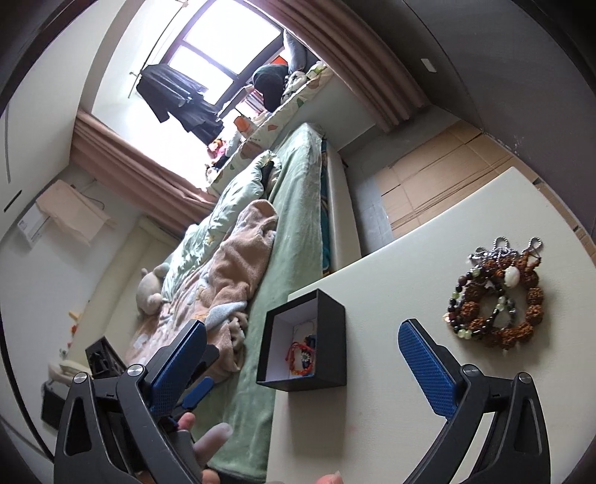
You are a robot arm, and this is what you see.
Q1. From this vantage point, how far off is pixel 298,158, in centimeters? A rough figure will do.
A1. Approx. 96 centimeters.

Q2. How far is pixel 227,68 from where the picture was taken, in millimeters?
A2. Approx. 1799 millimeters.

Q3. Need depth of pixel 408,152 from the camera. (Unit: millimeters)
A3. Approx. 1130 millimeters.

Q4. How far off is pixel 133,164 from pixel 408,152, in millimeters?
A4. Approx. 2202 millimeters.

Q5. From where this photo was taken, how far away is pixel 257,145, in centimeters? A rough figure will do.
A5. Approx. 161 centimeters.

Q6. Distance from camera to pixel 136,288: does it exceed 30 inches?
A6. Yes.

